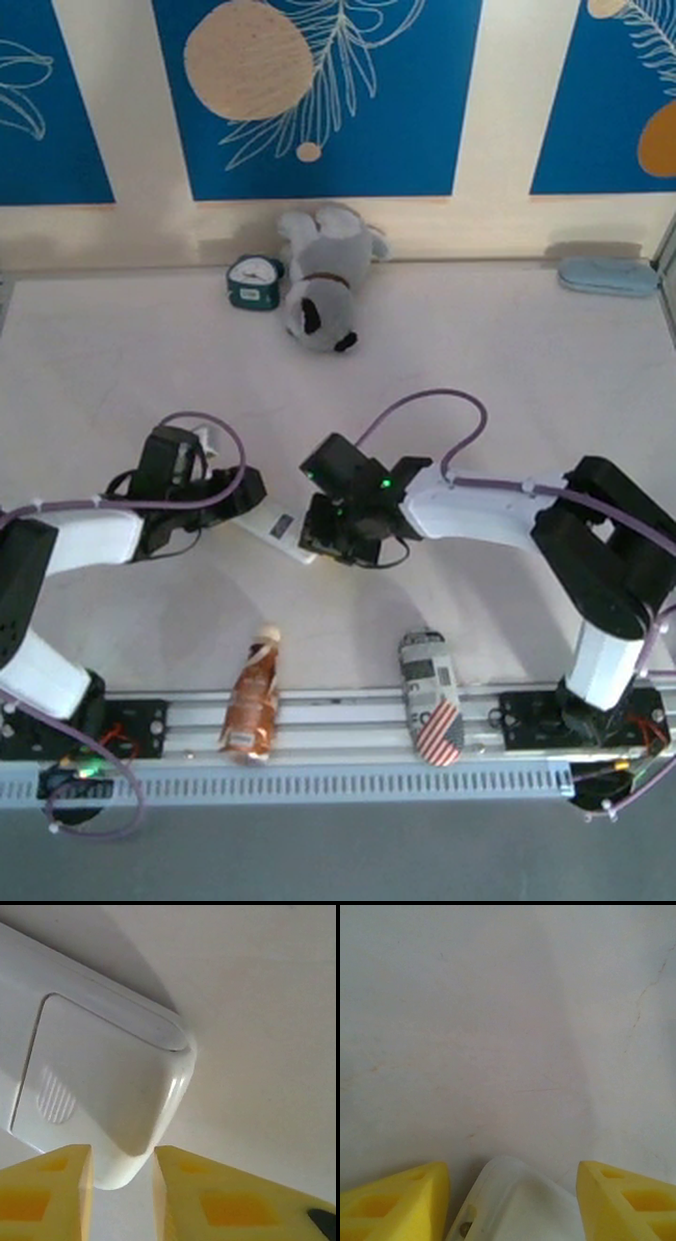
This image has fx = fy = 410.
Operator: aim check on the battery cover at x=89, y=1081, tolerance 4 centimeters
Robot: Yes
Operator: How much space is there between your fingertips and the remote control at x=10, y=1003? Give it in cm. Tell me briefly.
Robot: Around 4.5 centimeters to the remote control at x=10, y=1003.
